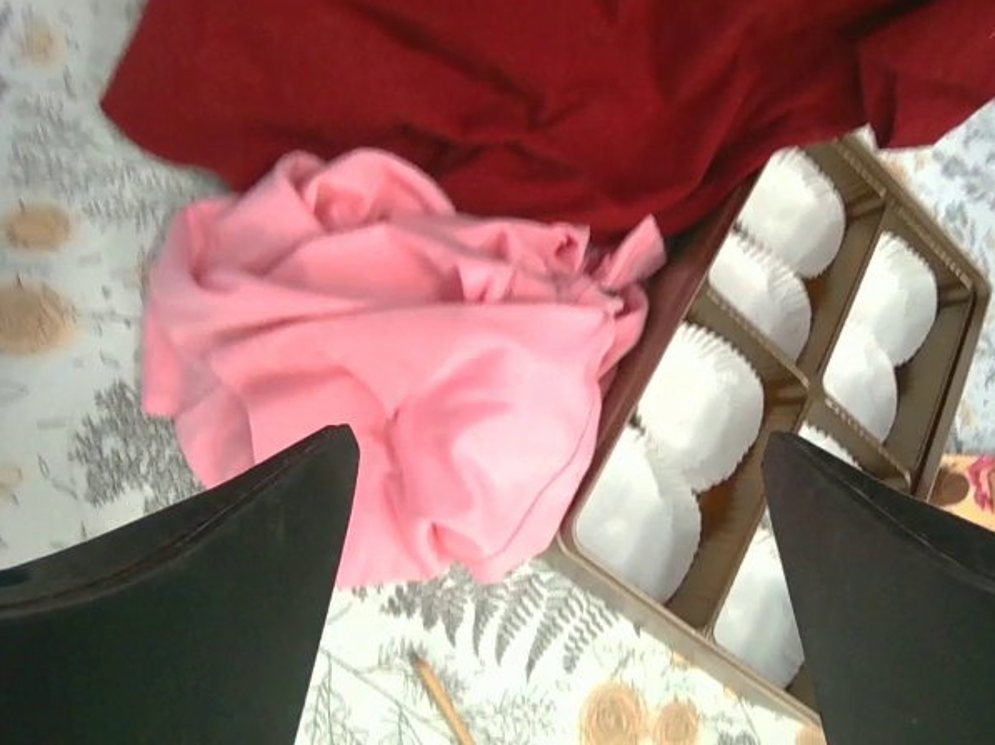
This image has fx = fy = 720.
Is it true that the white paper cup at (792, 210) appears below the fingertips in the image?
no

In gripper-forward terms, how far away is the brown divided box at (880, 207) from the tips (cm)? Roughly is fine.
30 centimeters

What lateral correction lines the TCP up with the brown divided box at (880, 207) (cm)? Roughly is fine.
right by 21 centimeters

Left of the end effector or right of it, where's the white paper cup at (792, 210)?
right

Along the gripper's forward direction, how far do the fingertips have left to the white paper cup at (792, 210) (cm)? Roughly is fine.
29 centimeters

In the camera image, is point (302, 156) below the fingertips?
no

